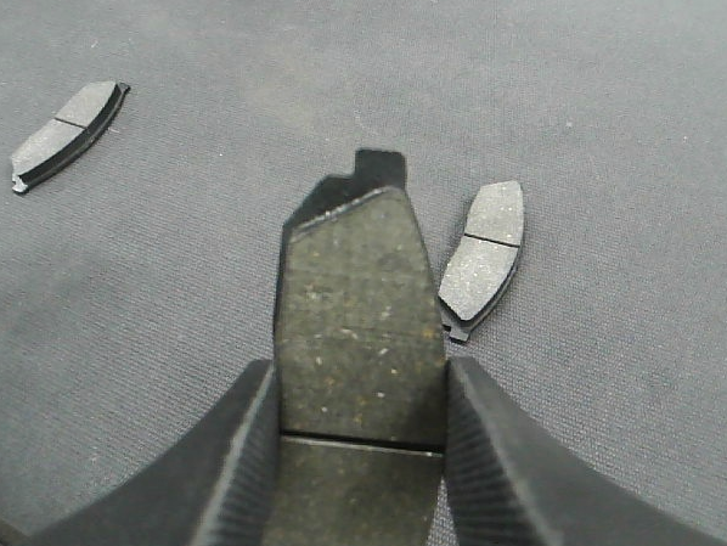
the point at <709, 466> depth value:
28.3 cm
the point at <717, 13> or the point at <394, 215> farther away:
the point at <717, 13>
distance from camera to the point at <564, 108>:
41.2 cm
the point at <57, 148> distance from viewpoint:
41.7 cm
the point at <451, 71> depth (from camera):
44.4 cm
